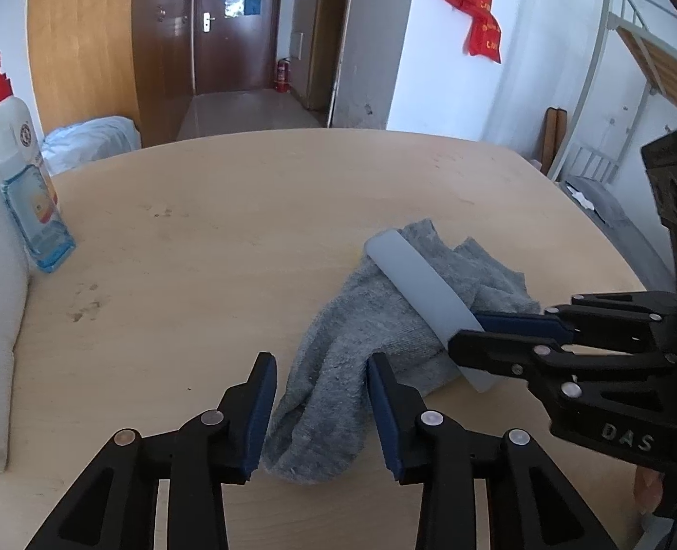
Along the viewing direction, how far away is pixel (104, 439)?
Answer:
100 millimetres
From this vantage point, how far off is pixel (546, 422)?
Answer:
140 millimetres
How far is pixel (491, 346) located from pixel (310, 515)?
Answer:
109 millimetres
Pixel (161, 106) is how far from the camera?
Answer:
1471 millimetres
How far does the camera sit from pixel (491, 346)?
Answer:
117 millimetres
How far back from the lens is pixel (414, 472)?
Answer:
64 millimetres
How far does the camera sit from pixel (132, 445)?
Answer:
56 millimetres
